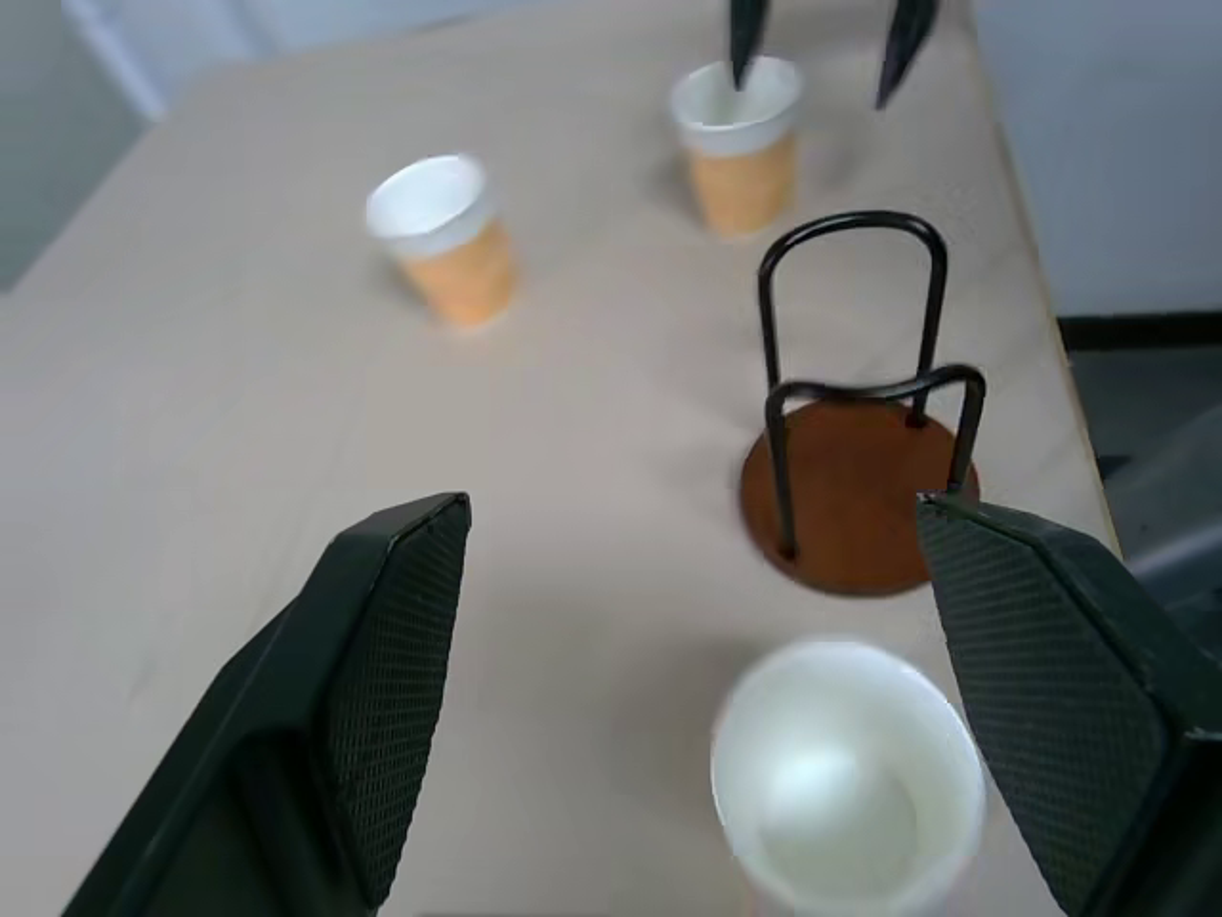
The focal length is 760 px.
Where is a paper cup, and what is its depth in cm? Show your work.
Position in the image: (739, 142)
Endpoints: (688, 154), (794, 141)
Size in the image = sqrt((794 - 688)^2 + (154 - 141)^2) = 107 px
Actual size: about 5.9 cm
Distance from the camera = focal length * actual size / size in the image = 760 * 5.9 / 107 = 41.9 cm
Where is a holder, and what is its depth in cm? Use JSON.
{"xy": [825, 530], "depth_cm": 33.3}
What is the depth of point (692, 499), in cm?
36.8
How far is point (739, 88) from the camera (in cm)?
41.0
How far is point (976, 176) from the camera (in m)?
0.445
